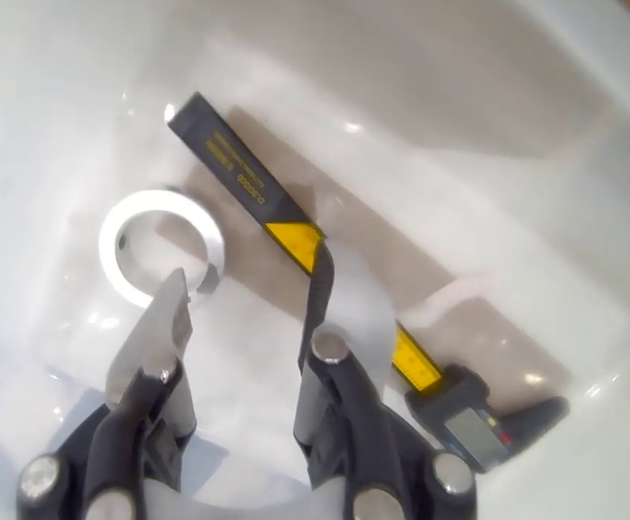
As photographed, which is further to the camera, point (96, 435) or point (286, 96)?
point (286, 96)

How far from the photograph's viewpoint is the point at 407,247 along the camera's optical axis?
16.1cm

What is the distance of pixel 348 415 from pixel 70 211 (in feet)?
0.440

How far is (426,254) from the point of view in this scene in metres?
0.163

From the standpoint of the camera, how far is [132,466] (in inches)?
2.28

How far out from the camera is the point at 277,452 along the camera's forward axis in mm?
191

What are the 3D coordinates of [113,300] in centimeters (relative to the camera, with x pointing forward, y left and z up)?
(14.8, 9.2, -1.9)

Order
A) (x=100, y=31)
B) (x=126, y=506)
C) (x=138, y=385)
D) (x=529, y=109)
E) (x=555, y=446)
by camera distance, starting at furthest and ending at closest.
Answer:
1. (x=555, y=446)
2. (x=529, y=109)
3. (x=100, y=31)
4. (x=138, y=385)
5. (x=126, y=506)

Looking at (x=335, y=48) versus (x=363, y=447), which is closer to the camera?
(x=363, y=447)

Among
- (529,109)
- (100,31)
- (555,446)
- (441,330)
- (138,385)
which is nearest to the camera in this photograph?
(138,385)

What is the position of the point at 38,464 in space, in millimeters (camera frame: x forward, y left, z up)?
(58, 54, -40)

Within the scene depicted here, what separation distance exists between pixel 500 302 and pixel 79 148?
19.5 centimetres

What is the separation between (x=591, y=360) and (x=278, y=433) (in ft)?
0.556

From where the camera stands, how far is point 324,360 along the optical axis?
0.084 meters

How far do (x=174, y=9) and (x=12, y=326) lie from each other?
0.155 meters

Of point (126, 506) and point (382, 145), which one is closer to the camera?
point (126, 506)

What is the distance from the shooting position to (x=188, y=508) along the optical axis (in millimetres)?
55

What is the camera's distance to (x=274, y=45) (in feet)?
0.413

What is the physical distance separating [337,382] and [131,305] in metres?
0.114

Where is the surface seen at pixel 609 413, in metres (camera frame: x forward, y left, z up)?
(0.217, -0.169, -0.089)

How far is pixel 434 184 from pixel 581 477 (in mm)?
225

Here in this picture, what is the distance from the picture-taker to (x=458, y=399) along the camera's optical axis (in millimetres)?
173

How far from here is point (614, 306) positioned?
189 mm
